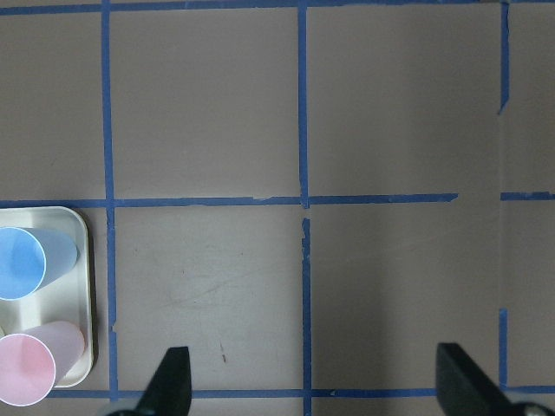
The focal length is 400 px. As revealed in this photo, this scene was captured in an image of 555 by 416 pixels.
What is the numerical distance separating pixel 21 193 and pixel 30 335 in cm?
18.1

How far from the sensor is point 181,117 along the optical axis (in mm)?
490

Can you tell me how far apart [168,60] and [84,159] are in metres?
0.160

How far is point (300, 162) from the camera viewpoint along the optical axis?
1.606 feet

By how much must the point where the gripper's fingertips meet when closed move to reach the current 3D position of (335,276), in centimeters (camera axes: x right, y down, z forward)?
(5.5, 2.5, 33.2)

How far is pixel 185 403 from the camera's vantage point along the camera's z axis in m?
0.138

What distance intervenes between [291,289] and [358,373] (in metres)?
0.132

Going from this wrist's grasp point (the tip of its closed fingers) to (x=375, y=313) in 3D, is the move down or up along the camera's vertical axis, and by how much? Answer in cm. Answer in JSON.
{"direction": "down", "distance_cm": 7.0}

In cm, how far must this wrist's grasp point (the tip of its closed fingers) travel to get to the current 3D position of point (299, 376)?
36.7

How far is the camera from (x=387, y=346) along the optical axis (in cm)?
49.4

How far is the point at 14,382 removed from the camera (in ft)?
1.434

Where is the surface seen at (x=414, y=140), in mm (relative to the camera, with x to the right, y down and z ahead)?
(162, -83, 487)

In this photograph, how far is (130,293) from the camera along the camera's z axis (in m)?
0.497

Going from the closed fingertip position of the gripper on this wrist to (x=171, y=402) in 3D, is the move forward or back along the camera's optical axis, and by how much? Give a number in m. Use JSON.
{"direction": "back", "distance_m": 0.039}

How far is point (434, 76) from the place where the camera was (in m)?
0.484

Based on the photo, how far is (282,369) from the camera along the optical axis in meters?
0.496

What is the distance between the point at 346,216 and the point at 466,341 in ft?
0.697

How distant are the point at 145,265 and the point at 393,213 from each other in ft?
1.019

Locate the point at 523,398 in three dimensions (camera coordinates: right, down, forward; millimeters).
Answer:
(300, 233, 493)

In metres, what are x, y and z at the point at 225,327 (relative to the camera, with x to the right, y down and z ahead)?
(-0.068, 0.145, 0.496)

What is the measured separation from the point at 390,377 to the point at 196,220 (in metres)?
0.307

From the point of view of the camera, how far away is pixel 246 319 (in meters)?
0.495
